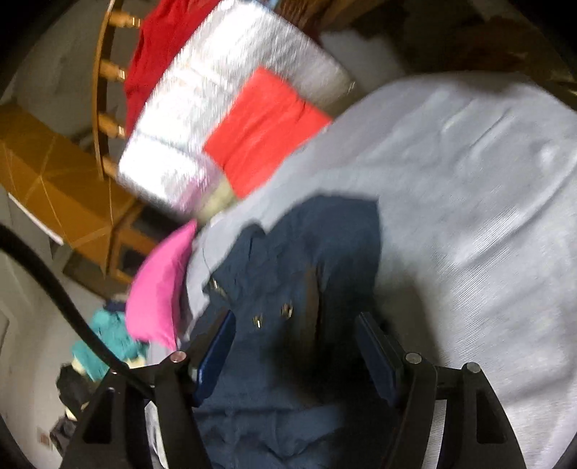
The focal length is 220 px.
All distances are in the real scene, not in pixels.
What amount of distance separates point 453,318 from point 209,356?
0.505ft

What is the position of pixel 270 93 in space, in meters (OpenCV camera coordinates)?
(-0.069, -0.508, 0.568)

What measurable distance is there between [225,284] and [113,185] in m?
1.04

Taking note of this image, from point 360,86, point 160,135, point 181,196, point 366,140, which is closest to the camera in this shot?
point 366,140

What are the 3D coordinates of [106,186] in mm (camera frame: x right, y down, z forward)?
(-971, -350, 816)

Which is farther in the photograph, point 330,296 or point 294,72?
point 294,72

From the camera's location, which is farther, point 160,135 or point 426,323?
point 160,135

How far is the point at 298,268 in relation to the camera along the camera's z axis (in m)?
0.24

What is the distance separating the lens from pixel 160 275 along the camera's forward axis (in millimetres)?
568

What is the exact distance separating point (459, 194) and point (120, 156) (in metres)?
1.27

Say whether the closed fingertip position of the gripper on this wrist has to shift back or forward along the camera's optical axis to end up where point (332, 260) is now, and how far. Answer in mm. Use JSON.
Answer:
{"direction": "forward", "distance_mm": 72}

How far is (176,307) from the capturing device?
0.58 metres

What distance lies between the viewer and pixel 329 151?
1.315ft

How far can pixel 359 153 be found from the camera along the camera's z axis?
1.023 feet

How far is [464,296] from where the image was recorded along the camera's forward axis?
122 mm

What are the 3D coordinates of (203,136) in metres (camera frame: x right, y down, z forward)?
(-0.355, -0.467, 0.747)

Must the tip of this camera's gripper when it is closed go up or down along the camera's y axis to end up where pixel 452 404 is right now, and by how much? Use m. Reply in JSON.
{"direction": "down", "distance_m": 0.021}

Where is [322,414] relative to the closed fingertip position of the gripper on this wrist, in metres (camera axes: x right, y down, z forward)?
(0.022, 0.087, 0.008)

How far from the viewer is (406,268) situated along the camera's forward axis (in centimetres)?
17.5

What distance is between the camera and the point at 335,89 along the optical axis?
0.62 metres

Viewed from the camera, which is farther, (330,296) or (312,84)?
(312,84)

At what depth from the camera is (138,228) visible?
86.5 cm

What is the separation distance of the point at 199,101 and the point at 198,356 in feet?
2.90

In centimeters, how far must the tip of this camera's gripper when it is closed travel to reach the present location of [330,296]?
6.4

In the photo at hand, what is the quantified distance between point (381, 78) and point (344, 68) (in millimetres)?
149

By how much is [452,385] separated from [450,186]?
7.20 inches

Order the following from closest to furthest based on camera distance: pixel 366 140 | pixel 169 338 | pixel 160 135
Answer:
pixel 366 140 < pixel 169 338 < pixel 160 135
